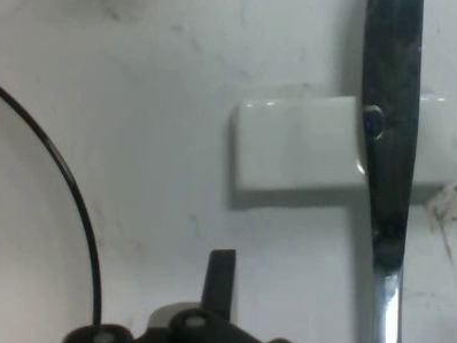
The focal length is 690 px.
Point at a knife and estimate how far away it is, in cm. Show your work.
Location: (390, 99)
Edge pixels: (360, 136), (417, 138)
Apparent size = √((417 − 360)² + (138 − 136)²) = 57 px
Real size ≈ 1.8 cm
Depth = focal length × real size / apparent size = 690 × 1.8 / 57 = 21.8 cm
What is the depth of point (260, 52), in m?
0.240
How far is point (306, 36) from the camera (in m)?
0.240
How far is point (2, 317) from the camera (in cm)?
23.0
